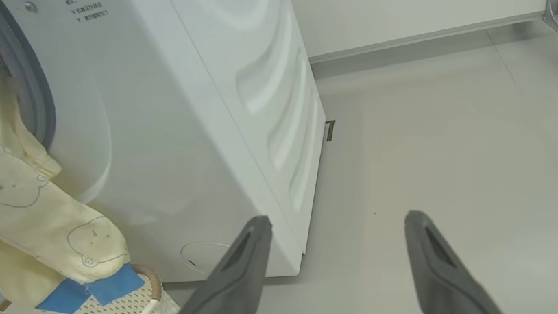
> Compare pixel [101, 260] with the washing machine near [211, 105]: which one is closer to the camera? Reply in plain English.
For pixel [101, 260] versus the washing machine near [211, 105], closer to the camera is the washing machine near [211, 105].
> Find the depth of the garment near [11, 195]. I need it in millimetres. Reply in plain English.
Measured from the camera, the garment near [11, 195] is 398 mm away.
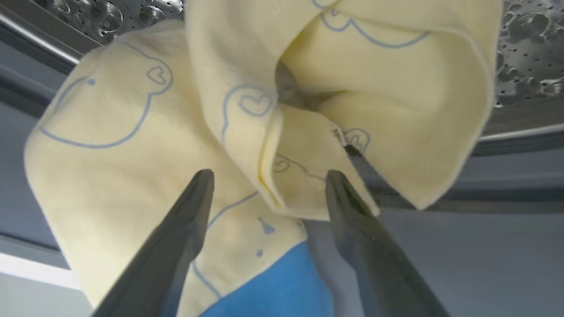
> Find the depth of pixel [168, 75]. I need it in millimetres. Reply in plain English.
Measured from the camera, pixel [168, 75] is 123 mm away.
